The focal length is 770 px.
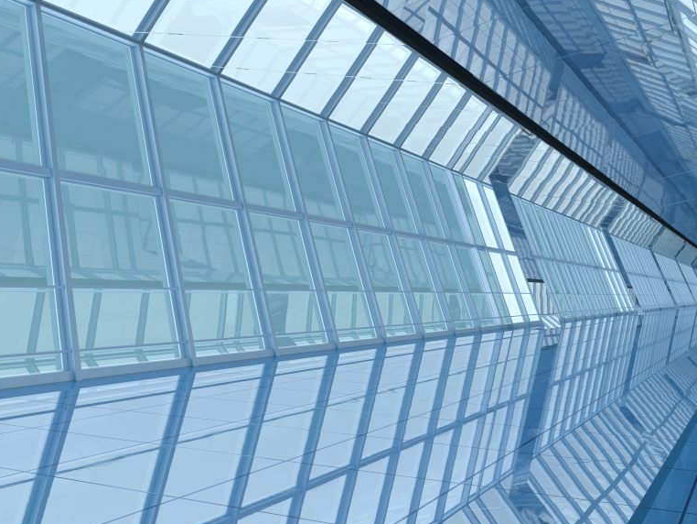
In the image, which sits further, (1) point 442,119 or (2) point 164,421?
(1) point 442,119

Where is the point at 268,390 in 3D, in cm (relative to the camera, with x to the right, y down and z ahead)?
(-78, 118, 798)

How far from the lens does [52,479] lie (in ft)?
13.8

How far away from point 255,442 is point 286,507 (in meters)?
1.54

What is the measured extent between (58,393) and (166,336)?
38133 millimetres

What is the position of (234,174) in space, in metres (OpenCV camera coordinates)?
(-1.85, -1.39, 12.64)

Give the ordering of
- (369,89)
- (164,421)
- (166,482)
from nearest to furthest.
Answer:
(166,482) → (164,421) → (369,89)

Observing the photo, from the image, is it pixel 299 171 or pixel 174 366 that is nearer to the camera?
pixel 174 366

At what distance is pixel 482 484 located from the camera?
433cm

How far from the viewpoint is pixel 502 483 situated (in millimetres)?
4354

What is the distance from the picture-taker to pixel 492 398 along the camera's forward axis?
7.72 m

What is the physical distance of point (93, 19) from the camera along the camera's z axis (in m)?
9.87

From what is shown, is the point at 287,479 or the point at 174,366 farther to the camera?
the point at 174,366

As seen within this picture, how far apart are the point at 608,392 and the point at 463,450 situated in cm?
359

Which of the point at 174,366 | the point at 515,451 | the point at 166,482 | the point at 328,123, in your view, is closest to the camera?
the point at 166,482

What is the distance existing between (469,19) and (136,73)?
546 centimetres

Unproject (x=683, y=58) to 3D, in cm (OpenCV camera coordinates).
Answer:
(462, -276, 1058)

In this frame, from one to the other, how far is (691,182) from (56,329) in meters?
39.2

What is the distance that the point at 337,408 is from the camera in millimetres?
6890

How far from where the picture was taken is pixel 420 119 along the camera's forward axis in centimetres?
1411

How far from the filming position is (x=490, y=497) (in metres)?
4.05

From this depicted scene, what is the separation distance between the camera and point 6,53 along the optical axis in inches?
2063

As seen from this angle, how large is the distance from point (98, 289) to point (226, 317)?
10.8m
